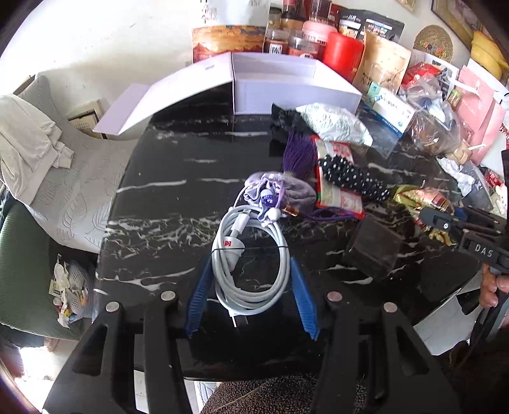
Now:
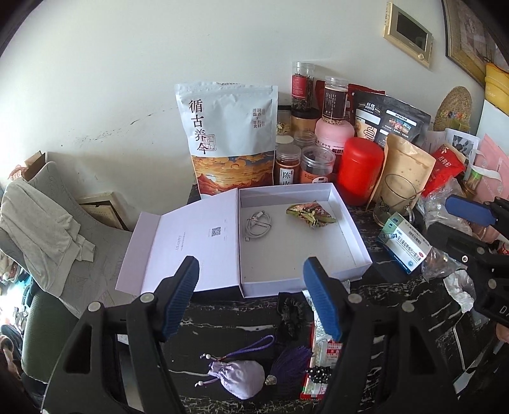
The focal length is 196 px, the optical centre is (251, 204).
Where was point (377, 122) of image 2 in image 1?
[358, 27]
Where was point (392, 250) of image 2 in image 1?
[379, 113]
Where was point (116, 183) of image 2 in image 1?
[104, 89]
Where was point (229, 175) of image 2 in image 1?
[224, 41]
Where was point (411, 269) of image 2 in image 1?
[401, 131]
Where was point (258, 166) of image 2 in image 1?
[251, 35]
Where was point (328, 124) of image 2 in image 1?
[313, 23]
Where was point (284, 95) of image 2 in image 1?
[276, 5]
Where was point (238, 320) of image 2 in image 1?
[228, 128]
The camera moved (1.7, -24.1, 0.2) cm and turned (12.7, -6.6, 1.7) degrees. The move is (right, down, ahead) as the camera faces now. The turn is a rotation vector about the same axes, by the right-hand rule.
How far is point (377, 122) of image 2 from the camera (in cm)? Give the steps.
In image 1: (358, 27)
Lens distortion: too large to triangulate
Depth ≈ 39.2 cm
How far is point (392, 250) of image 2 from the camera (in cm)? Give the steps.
In image 1: (379, 113)
Lens distortion: too large to triangulate
Depth ≈ 33.9 cm
